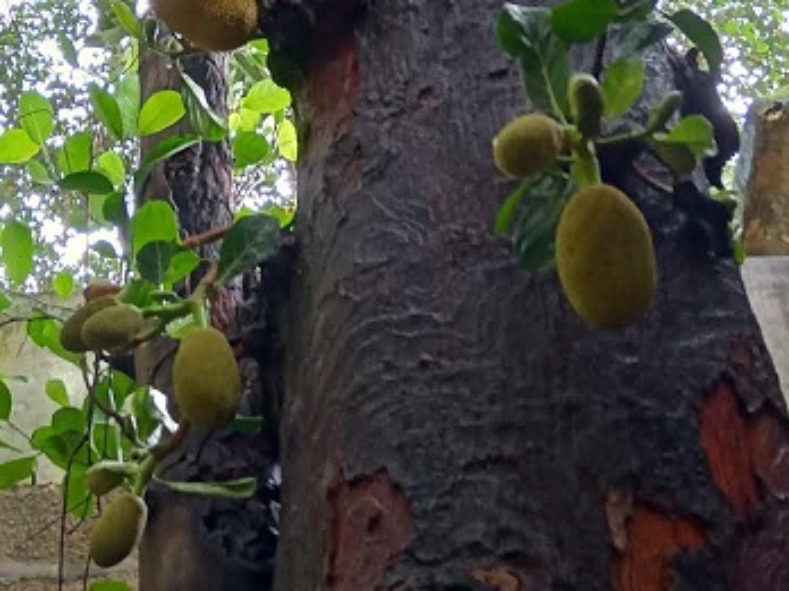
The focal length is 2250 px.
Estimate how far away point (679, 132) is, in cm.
254.3
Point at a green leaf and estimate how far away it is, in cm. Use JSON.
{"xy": [211, 487], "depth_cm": 289.9}
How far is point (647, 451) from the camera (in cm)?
236.5
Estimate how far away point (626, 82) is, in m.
2.516
